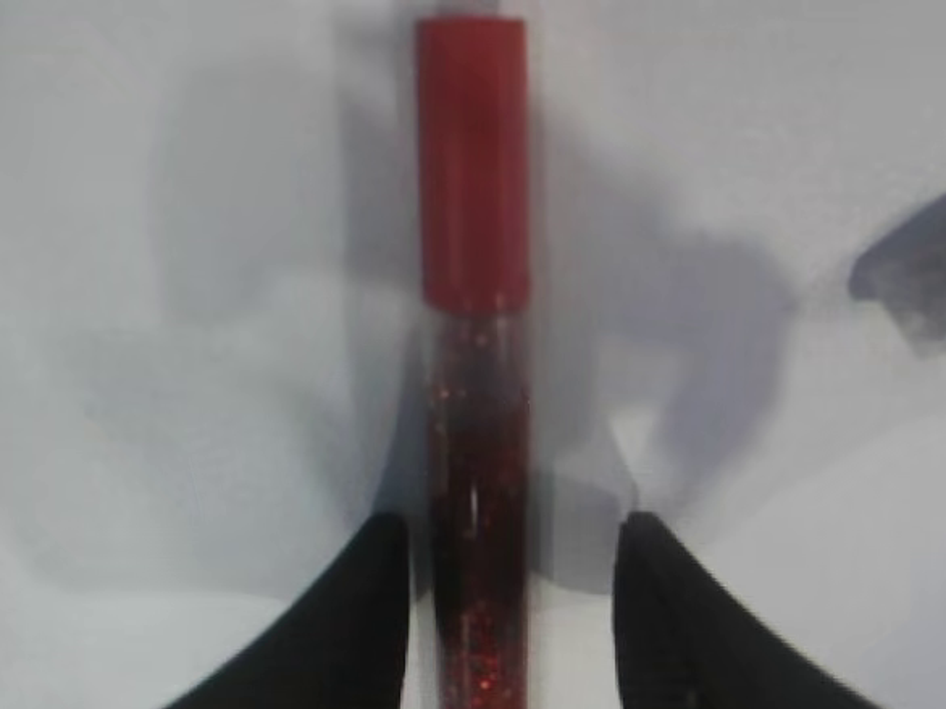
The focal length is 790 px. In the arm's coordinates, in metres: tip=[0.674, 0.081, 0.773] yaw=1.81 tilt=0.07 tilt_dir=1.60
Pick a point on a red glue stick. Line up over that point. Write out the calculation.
Red glue stick: pixel (473, 404)
Where the gripper would land: (513, 569)
Gap right in the image ≈ -0.006 m
Gap up in the image ≈ 0.029 m
Image right, in the arm's axes = (cos(yaw), sin(yaw)) = (cos(1.81), sin(1.81)) = (-0.237, 0.972)
Image up, in the arm's axes = (-sin(yaw), cos(yaw)) = (-0.972, -0.237)
Move = gap right × image right + gap up × image up = -0.006 × (-0.237, 0.972) + 0.029 × (-0.972, -0.237) = (-0.027, -0.013) m
New position = tip + move = (0.674, 0.081) + (-0.027, -0.013) = (0.647, 0.068) m
Length of the move = √((-0.027)² + (-0.013)²) = 0.030 m
Lined up to begin with (within 0.02 m)? 0.030 ≥ 0.02, so no
